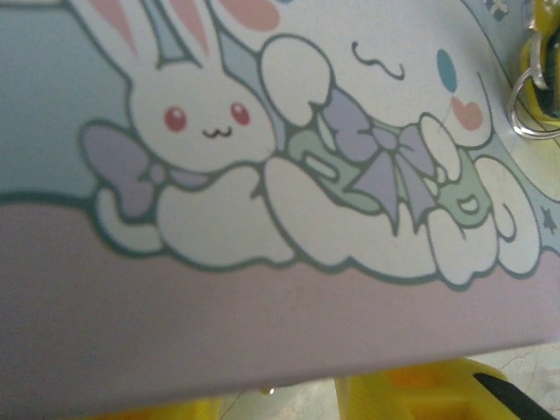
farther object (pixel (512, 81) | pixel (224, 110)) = pixel (512, 81)
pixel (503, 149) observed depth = 6.1 cm
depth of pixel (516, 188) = 6.1 cm
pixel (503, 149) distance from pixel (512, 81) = 1.8 cm
